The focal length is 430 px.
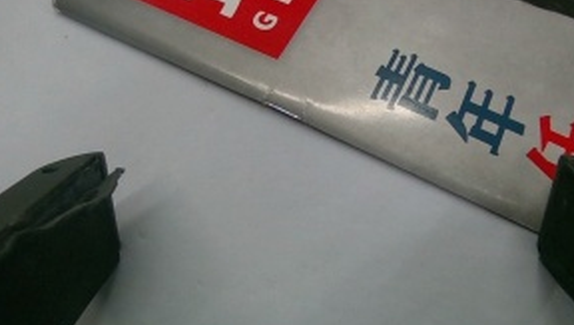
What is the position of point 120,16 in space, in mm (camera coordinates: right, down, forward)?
(-45, -40, 120)

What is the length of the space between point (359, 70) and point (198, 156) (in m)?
0.046

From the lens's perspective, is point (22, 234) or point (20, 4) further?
point (20, 4)

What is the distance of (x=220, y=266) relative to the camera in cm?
9.5

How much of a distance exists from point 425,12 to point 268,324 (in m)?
0.091

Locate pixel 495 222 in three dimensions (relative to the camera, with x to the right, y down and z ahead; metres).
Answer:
(0.048, 0.014, 0.098)

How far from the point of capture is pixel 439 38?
0.116 meters

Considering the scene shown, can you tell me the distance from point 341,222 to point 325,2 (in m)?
0.062

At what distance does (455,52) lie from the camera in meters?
0.114

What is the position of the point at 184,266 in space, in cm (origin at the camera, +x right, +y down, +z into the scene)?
(-2.2, 2.3, 9.5)

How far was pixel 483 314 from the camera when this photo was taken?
8.9 cm

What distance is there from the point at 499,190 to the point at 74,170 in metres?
0.090

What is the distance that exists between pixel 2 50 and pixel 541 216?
0.144 meters

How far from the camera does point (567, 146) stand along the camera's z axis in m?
0.103

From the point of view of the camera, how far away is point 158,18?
0.120 m

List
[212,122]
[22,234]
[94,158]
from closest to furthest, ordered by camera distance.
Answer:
1. [22,234]
2. [94,158]
3. [212,122]

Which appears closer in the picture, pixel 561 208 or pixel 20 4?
pixel 561 208

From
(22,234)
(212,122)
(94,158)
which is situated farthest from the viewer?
(212,122)

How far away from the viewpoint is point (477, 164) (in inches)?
4.00

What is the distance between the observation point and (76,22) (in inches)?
4.86

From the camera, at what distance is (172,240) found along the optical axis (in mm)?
97

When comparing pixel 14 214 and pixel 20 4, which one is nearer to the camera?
pixel 14 214

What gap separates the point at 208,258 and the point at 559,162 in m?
0.074
